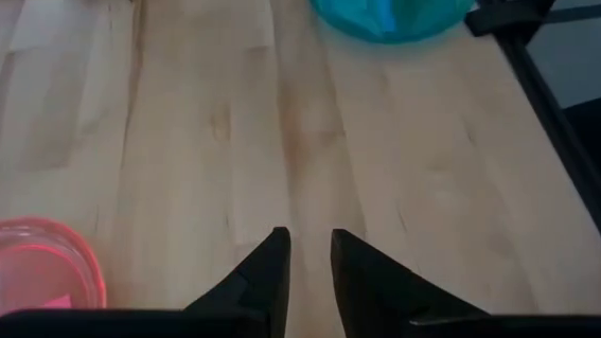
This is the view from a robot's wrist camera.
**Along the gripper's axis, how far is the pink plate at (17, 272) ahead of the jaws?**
11.3 centimeters from the fingertips.

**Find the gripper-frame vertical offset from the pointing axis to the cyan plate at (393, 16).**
The gripper's vertical error to the cyan plate at (393, 16), expressed in its own frame, is 10.0 centimeters up.

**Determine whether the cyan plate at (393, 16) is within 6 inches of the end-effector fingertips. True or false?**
False

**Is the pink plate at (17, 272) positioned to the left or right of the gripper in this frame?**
Left, I think.

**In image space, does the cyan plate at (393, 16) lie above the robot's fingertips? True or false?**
True.

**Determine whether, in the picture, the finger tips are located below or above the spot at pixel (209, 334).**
The finger tips appear above the spot at pixel (209, 334) in the picture.

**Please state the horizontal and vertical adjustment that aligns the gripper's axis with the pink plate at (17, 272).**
The gripper should go 20.3 centimeters to the left and 8.5 centimeters down.

